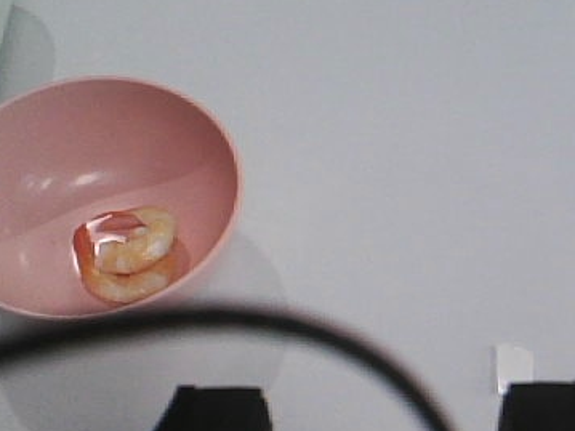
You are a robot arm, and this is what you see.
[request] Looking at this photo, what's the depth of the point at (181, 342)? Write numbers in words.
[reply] three hundred ninety-one millimetres
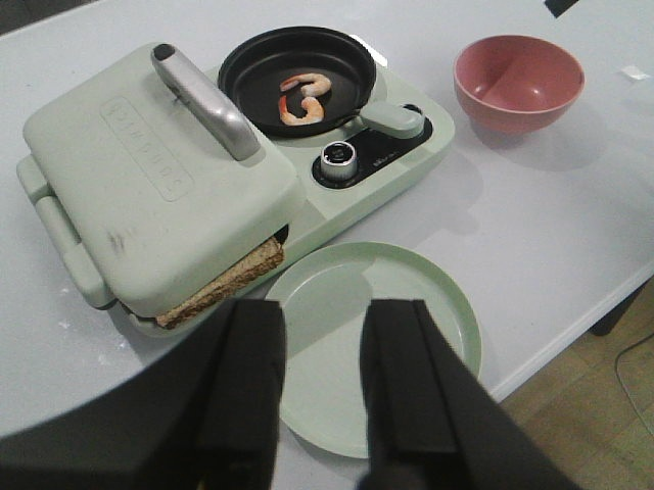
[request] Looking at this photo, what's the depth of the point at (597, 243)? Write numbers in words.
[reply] four hundred seventy-seven millimetres
